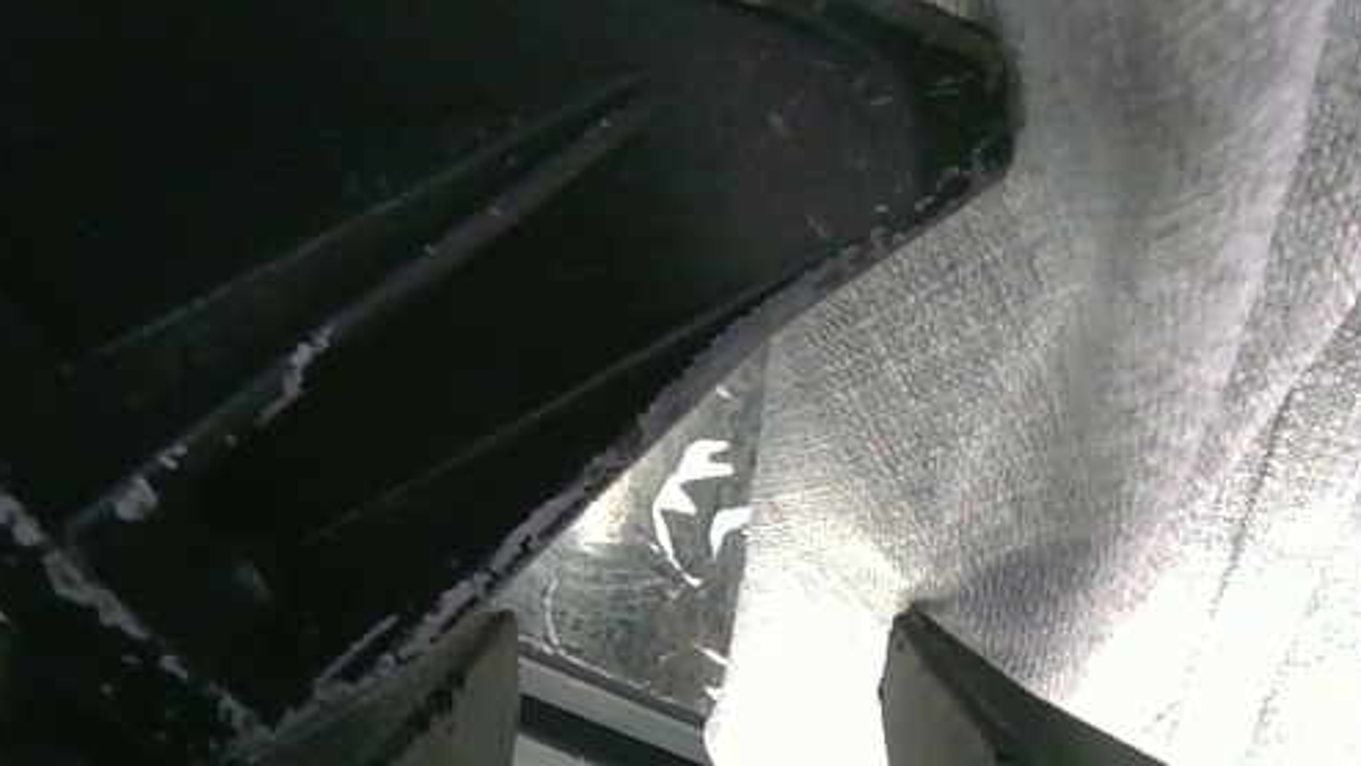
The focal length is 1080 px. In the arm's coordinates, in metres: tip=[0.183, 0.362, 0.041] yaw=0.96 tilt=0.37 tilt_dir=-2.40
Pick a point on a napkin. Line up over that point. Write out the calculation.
Napkin: at (1246, 232)
Spot straight below the gripper: (727, 557)
Gap right in the image ≈ 0.052 m
Gap up in the image ≈ 0.064 m
Image right, in the arm's axes = (cos(yaw), sin(yaw)) = (cos(0.96), sin(0.96)) = (0.574, 0.819)
Image up, in the arm's axes = (-sin(yaw), cos(yaw)) = (-0.819, 0.574)
Move = gap right × image right + gap up × image up = 0.052 × (0.574, 0.819) + 0.064 × (-0.819, 0.574) = (-0.023, 0.079) m
New position = tip + move = (0.183, 0.362) + (-0.023, 0.079) = (0.160, 0.441) m
Length of the move = √((-0.023)² + 0.079²) = 0.082 m
Lined up before the move (within 0.02 m)? 0.082 ≥ 0.02, so no
